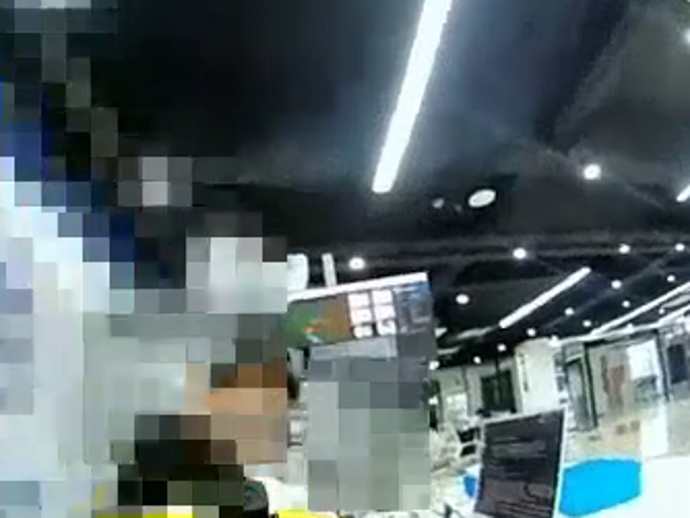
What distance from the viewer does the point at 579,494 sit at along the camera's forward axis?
2.566ft

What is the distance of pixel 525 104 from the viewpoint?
8.826 ft

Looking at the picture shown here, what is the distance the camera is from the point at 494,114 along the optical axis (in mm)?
2750

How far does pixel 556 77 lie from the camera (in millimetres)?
2478

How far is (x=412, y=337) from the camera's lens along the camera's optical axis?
1.656 m

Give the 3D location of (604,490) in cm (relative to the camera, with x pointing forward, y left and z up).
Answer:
(76.0, -62.3, -48.5)

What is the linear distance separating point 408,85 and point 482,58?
0.587 metres

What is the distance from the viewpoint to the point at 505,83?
2.509 m

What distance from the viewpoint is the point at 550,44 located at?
2.235m

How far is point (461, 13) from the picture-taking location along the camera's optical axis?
6.646 feet

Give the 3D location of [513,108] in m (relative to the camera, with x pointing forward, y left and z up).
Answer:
(2.710, -1.186, 1.029)

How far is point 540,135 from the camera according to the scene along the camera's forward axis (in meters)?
2.972

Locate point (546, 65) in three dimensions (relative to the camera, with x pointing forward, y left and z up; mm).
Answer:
(2384, -1339, 1237)
